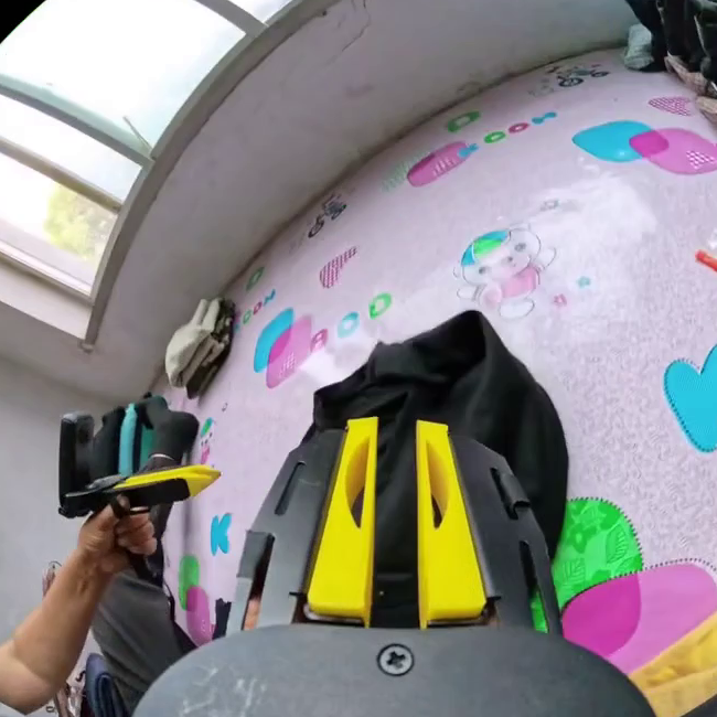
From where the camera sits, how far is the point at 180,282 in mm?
1164

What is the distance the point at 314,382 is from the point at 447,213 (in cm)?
33.6

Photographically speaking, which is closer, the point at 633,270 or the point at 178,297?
the point at 633,270

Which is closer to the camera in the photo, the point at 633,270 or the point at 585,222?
the point at 633,270

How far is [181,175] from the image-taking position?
830mm

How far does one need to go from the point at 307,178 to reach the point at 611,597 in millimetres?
1098

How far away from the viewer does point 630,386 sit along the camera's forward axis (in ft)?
0.619

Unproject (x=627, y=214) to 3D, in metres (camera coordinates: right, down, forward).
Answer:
(0.293, -0.182, 0.254)

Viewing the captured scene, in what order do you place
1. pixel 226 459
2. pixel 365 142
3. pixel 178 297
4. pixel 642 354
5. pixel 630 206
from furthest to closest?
pixel 178 297 > pixel 365 142 > pixel 226 459 > pixel 630 206 > pixel 642 354

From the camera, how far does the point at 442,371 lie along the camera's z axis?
0.294 metres

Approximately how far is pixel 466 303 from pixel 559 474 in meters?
0.221

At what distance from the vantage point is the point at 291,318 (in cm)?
63.8

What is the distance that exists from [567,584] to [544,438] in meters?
0.115

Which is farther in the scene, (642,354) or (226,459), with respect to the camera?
(226,459)

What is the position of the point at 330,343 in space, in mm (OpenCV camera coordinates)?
(-45, -25, 498)

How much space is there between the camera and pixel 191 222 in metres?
0.964

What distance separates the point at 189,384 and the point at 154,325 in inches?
28.42

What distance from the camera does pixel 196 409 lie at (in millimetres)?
846

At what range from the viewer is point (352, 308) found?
0.500 meters

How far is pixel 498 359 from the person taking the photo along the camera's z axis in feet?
0.724

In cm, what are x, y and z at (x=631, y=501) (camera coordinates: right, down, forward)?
(19.6, 9.4, 15.0)

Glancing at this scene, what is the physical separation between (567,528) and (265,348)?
0.629 metres

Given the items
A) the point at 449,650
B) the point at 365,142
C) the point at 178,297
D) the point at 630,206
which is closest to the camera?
the point at 449,650
